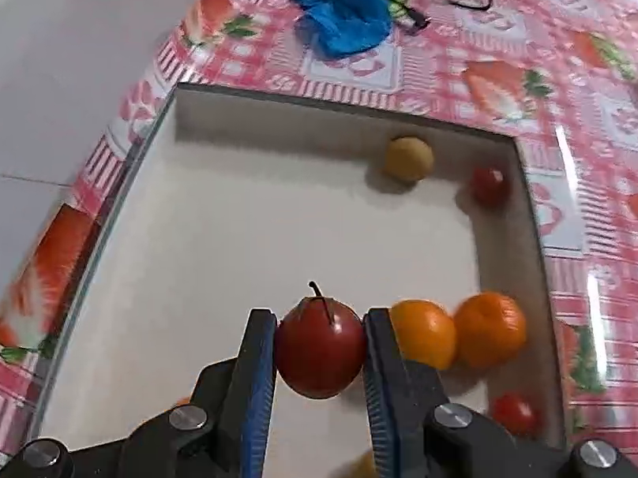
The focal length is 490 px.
Question: Which direction would be a mistaken instruction for sliding from the small red tomato at (x=515, y=414) over to the tan round fruit at (x=409, y=161) in this image, right or left?
Answer: Right.

Question: Counting pixel columns from the left edge, does the small red tomato at (x=515, y=414) sit in a lower-numbered column than the small red fruit at (x=321, y=342)?
Answer: No.

Question: If y increases upward from the bottom of the image, is the y of the small red tomato at (x=515, y=414) minus the y of the small red fruit at (x=321, y=342) negative or positive?
Answer: Negative.

Question: Which of the small red tomato at (x=515, y=414) or the small red fruit at (x=321, y=342) would a ball rolled straight from the camera at constant speed hit first, if aimed at each in turn?
Answer: The small red fruit.

